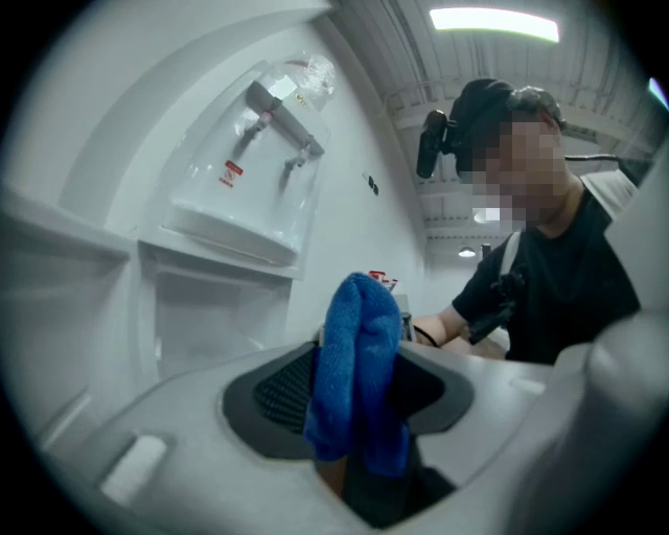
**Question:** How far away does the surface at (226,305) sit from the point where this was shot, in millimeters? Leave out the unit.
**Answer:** 250

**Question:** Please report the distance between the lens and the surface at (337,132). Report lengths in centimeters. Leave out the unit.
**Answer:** 87.9

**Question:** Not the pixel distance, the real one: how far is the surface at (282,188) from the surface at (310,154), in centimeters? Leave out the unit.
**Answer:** 14.3

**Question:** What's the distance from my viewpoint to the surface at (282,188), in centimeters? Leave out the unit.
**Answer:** 31.7

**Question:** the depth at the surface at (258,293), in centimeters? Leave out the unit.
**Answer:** 30.7

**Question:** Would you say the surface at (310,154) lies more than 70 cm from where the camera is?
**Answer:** no

